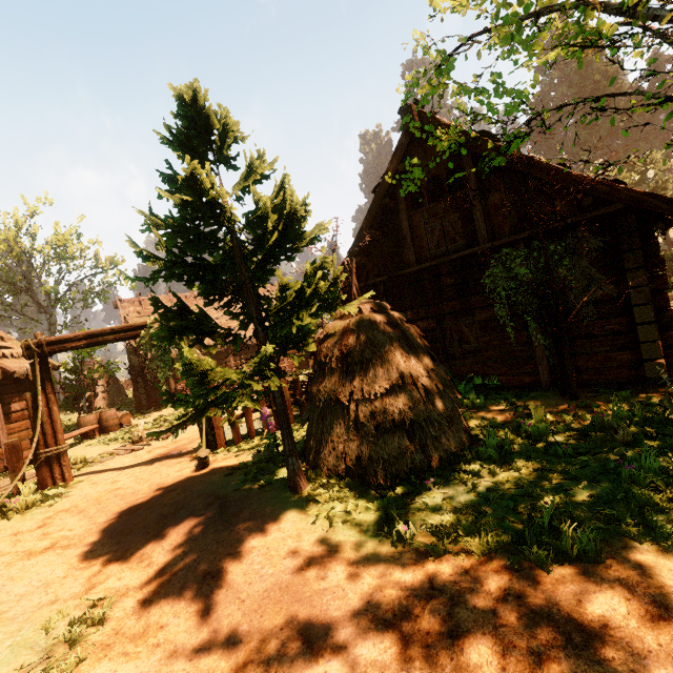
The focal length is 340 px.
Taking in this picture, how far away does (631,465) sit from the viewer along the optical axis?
4.17 metres

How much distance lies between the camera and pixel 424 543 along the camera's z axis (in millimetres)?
3947

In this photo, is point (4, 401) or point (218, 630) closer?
point (218, 630)

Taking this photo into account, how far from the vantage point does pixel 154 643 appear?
3479mm

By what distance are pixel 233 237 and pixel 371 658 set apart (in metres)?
5.24

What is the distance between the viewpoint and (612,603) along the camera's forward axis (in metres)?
2.79

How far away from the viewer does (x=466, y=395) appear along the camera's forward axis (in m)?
8.41

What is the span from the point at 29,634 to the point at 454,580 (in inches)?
180

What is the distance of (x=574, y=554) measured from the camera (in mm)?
3230

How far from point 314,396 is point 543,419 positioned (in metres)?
4.24

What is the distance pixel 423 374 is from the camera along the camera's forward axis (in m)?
5.96

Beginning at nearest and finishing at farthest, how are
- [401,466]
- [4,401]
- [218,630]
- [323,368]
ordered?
1. [218,630]
2. [401,466]
3. [323,368]
4. [4,401]

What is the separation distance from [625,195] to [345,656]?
8.80 meters

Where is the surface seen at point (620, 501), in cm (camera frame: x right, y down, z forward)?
(334, 193, 395)

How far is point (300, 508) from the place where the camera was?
5.08 meters

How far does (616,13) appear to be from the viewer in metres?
4.96

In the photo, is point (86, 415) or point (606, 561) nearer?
point (606, 561)

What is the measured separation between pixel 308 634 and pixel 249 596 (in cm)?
91

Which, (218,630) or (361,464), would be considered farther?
(361,464)

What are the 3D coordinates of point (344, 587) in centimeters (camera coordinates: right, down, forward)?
(8, 268, 360)

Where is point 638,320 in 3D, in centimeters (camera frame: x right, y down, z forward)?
(606, -33, 674)

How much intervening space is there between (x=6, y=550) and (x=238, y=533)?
418cm

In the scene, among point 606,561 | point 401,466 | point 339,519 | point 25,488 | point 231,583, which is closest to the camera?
point 606,561
